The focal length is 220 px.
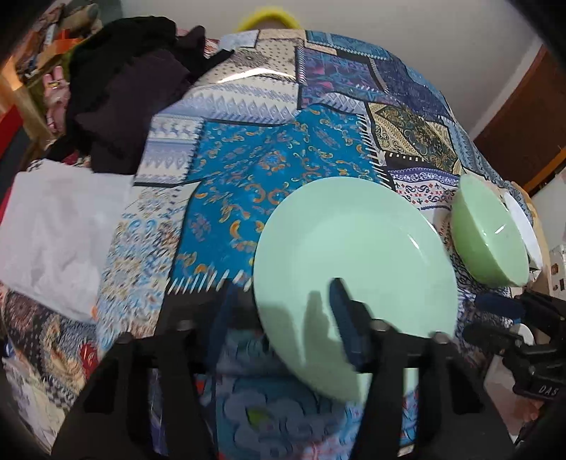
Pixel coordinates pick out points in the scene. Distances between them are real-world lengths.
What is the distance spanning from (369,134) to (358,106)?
0.069 metres

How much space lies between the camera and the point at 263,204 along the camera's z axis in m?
0.180

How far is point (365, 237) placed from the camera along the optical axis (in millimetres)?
175

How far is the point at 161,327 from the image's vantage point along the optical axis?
0.145 meters

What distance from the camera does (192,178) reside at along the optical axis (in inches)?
10.13

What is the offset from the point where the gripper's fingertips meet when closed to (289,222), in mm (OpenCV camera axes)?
(5, -39, 29)

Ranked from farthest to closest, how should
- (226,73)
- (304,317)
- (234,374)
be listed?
(226,73), (304,317), (234,374)

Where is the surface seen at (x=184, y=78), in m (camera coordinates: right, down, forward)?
(-0.187, -0.285, 0.306)

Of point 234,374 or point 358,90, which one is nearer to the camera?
point 234,374

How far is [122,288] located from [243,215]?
0.148 meters

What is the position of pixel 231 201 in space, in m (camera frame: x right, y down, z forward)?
(-0.045, -0.023, 0.182)

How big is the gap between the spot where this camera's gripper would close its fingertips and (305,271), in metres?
0.028

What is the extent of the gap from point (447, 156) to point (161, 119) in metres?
0.486

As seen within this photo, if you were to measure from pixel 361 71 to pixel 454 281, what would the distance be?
0.520 meters

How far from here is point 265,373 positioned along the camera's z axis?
112 mm

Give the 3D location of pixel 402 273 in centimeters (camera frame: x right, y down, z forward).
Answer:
(10.1, 3.8, 16.3)

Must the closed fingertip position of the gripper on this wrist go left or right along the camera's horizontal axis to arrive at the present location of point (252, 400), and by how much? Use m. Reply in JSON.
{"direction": "left", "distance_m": 0.019}

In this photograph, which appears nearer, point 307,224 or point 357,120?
point 307,224

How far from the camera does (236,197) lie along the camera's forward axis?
0.601ft

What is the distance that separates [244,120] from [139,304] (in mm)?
283

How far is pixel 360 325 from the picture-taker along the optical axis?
76mm

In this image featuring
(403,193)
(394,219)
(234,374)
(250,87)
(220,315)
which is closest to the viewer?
(220,315)

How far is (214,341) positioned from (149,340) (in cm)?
2.7

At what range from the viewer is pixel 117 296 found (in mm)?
161

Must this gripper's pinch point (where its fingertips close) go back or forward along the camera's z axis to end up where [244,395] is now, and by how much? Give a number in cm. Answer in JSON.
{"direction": "back", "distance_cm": 2.8}

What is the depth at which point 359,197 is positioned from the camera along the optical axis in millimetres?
187

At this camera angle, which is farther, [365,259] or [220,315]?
[365,259]
